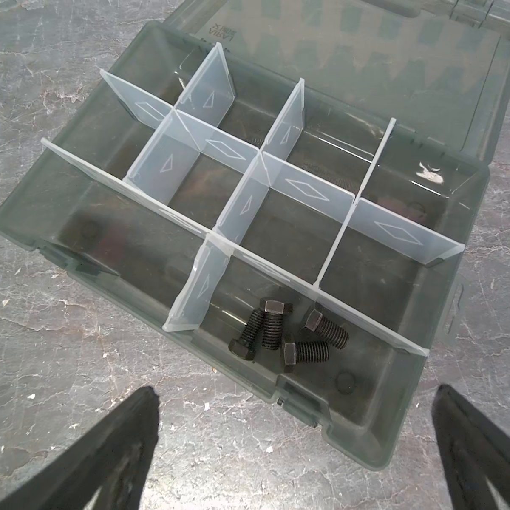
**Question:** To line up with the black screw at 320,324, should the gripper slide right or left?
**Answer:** right

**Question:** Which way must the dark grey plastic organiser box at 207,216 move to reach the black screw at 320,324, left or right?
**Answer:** right

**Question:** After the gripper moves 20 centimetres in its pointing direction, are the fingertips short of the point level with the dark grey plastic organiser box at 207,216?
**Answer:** No

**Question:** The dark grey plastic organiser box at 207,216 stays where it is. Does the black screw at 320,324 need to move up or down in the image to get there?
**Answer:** up

